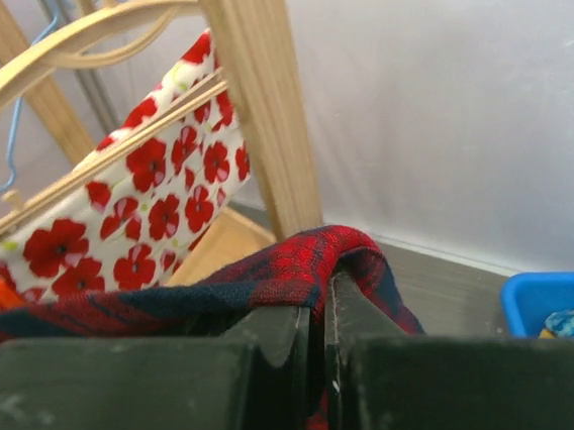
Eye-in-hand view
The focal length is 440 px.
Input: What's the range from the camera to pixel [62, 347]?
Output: Approx. 3.6 centimeters
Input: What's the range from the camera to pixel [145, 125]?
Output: Approx. 49.2 centimeters
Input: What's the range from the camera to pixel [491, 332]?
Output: Approx. 62.4 centimeters
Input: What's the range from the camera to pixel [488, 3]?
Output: Approx. 47.1 centimeters
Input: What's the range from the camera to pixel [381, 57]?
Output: Approx. 57.5 centimeters
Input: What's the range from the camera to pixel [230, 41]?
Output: Approx. 23.7 centimeters
